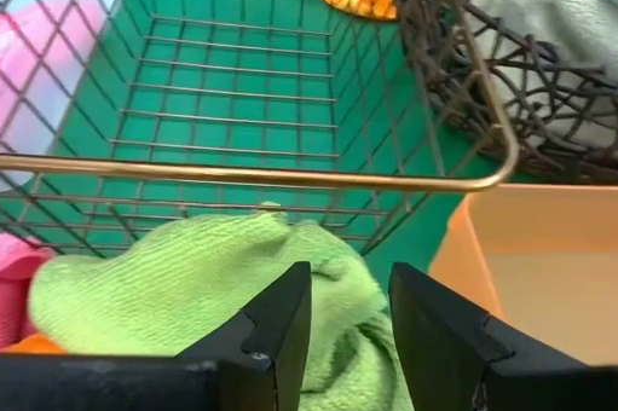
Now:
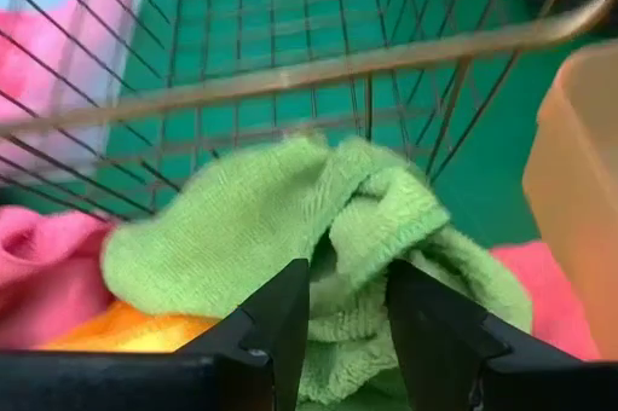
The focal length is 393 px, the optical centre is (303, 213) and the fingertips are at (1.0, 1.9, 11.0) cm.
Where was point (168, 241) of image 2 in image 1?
[119, 282]
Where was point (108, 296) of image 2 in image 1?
[18, 328]
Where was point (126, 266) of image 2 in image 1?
[61, 300]
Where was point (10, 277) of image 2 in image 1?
out of view
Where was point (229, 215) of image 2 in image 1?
[186, 269]
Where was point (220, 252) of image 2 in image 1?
[170, 301]
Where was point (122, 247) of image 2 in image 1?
[62, 280]
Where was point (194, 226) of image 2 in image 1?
[148, 273]
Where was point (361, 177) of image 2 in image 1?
[321, 258]
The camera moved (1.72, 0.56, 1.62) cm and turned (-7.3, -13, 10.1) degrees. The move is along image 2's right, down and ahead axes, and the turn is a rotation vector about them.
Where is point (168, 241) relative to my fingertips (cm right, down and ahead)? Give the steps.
Same point in image 1: (119, 282)
Lens distortion: small
Without the rotation = (119, 282) rotated by (7.3, 13, -10.1) degrees = (230, 249)
Shift in x = 230 − 168 = 62 px
Pixels from centre = 230 − 303 = -73 px
Depth = (focal length × move right − pixels from centre × move ahead) ÷ shift = (393 × 1.72 − (-73) × 1.62) ÷ 62 = (675.96 − (-118.26)) ÷ 62 = 794.22 ÷ 62 = 12.8 cm
Right of the camera = (x − centre x) × depth ÷ focal length = (168 − 303) × 12.8 ÷ 393 = -4.4 cm
Down from the camera = (y − centre y) × depth ÷ focal length = (241 − 213) × 12.8 ÷ 393 = 0.9 cm
From the fingertips = (right, down, depth) − fingertips = (-4.4, 0.9, 12.8) − (1.0, 1.9, 11.0) = (-5.4, -1.0, 1.8) cm
Would closing now pinch that exact spot? no
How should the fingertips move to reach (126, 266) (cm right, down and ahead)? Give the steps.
Same point in image 1: (61, 300)
Lens distortion: small
Without the rotation = (61, 300) rotated by (7.3, 13, -10.1) degrees = (186, 272)
Shift in x = 186 − 126 = 60 px
Pixels from centre = 186 − 303 = -117 px
Depth = (focal length × move right − pixels from centre × move ahead) ÷ shift = (393 × 1.72 − (-117) × 1.62) ÷ 60 = (675.96 − (-189.54)) ÷ 60 = 865.5 ÷ 60 = 14.4 cm
Right of the camera = (x − centre x) × depth ÷ focal length = (126 − 303) × 14.4 ÷ 393 = -6.5 cm
Down from the camera = (y − centre y) × depth ÷ focal length = (266 − 213) × 14.4 ÷ 393 = 1.9 cm
From the fingertips = (right, down, depth) − fingertips = (-6.5, 1.9, 14.4) − (1.0, 1.9, 11.0) = (-7.5, 0.0, 3.4) cm
Would closing now pinch that exact spot? no
